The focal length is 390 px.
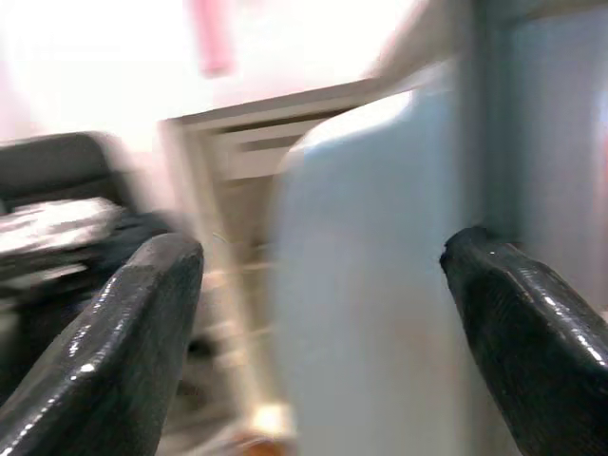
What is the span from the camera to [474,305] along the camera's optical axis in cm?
8.3

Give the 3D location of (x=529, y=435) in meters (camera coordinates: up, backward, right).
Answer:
(-0.038, -0.069, 0.041)

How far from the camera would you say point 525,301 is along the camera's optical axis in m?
0.07

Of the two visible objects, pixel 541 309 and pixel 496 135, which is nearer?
pixel 541 309

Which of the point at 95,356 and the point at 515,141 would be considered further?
the point at 515,141

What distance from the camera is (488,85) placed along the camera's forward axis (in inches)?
3.35

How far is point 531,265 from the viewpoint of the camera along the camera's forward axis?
74mm

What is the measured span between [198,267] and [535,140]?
85 mm

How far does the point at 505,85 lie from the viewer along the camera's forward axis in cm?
8.4

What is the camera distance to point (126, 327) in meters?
0.06

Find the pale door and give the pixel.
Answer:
[370,286]

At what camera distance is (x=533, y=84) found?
83 millimetres

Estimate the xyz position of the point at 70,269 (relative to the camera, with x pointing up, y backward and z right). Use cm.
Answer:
(-10.2, -87.9, -54.3)

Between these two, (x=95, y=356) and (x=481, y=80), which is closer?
(x=95, y=356)

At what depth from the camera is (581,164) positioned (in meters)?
0.09

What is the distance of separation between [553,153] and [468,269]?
0.03 metres

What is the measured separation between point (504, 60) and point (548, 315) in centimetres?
5.5
